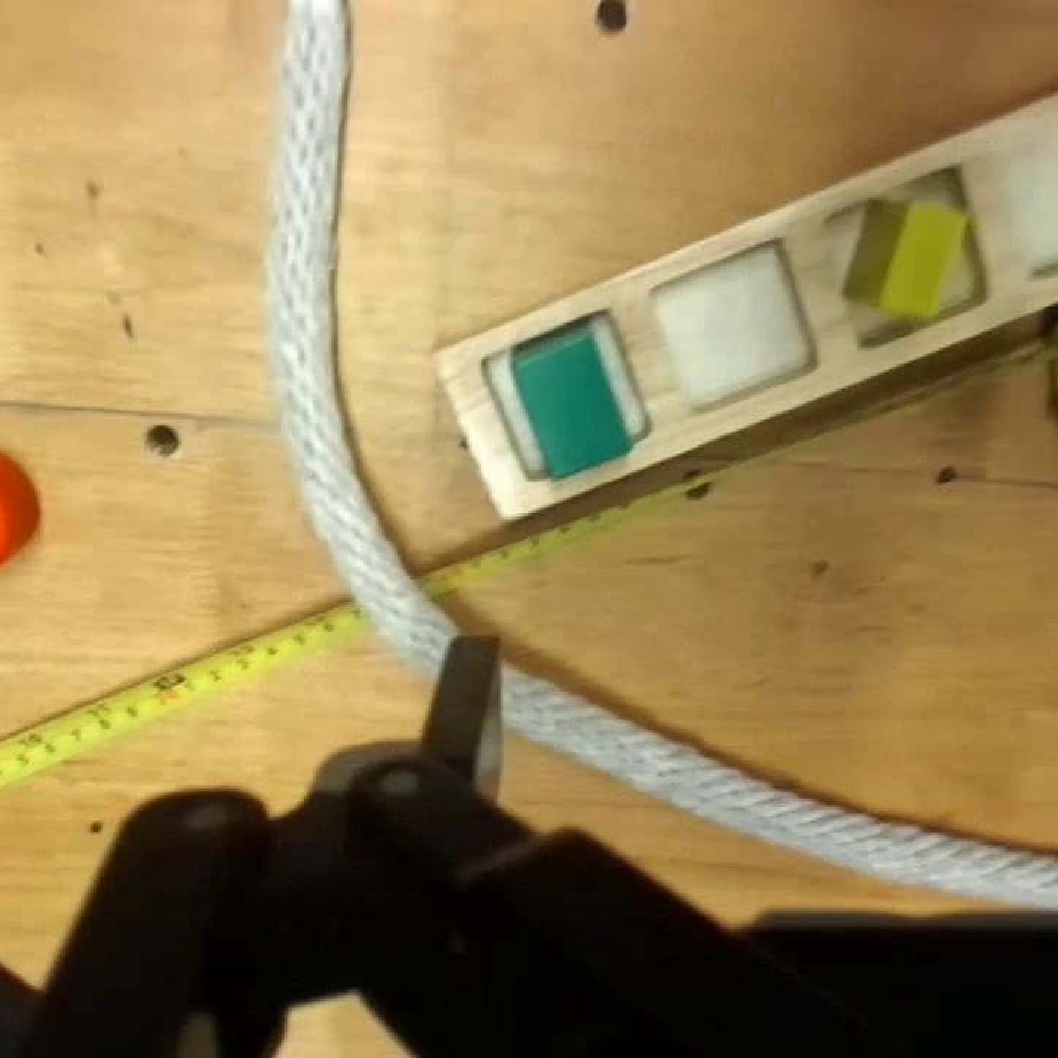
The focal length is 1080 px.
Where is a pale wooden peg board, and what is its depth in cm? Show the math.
Pixel: (1020, 291)
Opposite edges: (804, 199), (876, 373)
Apparent size = √((876 - 804)² + (373 - 199)²) = 188 px
Actual size ≈ 5.2 cm
Distance = focal length · actual size / apparent size = 1080 · 5.2 / 188 = 29.9 cm
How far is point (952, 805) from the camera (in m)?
0.368
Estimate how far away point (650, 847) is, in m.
0.368
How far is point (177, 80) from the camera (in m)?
0.282
